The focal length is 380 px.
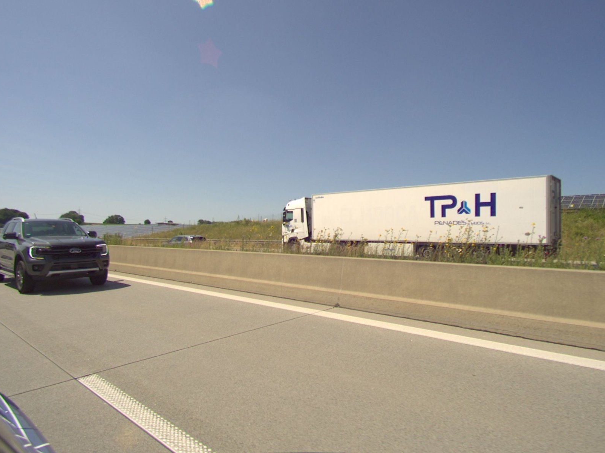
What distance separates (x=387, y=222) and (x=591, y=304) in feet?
54.6

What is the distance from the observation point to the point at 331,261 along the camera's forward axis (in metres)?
7.28

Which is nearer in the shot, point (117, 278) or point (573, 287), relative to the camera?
point (573, 287)

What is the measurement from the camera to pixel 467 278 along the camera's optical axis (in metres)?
5.50

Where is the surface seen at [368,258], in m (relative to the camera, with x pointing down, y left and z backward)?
(0.57, -1.21, -6.91)

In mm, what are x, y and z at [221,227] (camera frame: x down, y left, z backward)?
(53, 11720, -55237)

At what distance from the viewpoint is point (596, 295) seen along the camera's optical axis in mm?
4485

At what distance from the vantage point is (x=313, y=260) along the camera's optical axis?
7.61 metres

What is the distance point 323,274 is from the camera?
24.1 feet

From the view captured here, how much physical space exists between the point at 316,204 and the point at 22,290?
56.8 feet

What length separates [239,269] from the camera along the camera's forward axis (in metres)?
9.08

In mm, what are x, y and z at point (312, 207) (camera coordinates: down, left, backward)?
(-1242, -650, -24966)

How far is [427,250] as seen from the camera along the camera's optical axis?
23.0ft

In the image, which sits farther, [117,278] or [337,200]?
[337,200]

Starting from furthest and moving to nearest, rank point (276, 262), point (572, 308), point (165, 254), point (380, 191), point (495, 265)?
point (380, 191) → point (165, 254) → point (276, 262) → point (495, 265) → point (572, 308)

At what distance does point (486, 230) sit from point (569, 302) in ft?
5.76

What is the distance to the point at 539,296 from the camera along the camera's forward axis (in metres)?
4.88

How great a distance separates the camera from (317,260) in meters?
7.49

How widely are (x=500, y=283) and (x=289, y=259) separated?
4.11m

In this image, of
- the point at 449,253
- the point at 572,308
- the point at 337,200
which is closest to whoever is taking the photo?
the point at 572,308

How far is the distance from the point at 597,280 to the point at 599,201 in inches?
522

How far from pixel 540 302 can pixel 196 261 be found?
26.6 ft

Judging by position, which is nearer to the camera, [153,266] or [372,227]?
[153,266]
